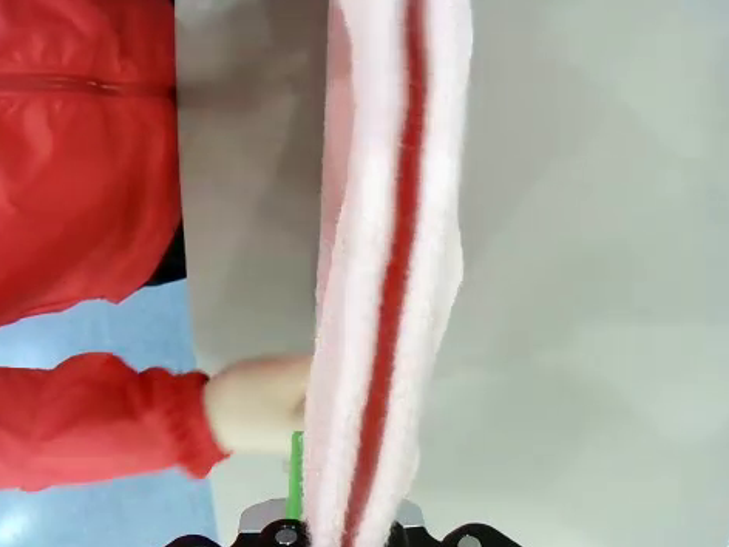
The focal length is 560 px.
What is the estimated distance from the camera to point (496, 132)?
0.46 m

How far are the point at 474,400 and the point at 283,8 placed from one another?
410mm

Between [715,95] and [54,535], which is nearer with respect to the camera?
[715,95]

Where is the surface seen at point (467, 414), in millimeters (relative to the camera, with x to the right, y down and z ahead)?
(99, 133, 515)

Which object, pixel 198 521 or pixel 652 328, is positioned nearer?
pixel 652 328

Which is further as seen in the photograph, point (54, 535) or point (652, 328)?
point (54, 535)

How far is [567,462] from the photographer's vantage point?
501mm

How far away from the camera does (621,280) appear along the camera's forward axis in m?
0.46

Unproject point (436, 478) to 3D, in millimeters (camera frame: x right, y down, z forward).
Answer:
(74, 204, 534)

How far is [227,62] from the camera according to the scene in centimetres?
50.6

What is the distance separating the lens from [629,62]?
426mm

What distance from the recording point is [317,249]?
51.9cm

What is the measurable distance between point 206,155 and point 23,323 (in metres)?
1.66

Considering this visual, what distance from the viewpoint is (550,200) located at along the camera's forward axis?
464 millimetres

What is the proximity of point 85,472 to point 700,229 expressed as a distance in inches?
21.20

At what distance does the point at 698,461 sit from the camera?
46.9 centimetres

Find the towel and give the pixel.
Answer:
(389, 291)

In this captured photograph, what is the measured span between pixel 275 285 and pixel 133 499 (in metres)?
1.66
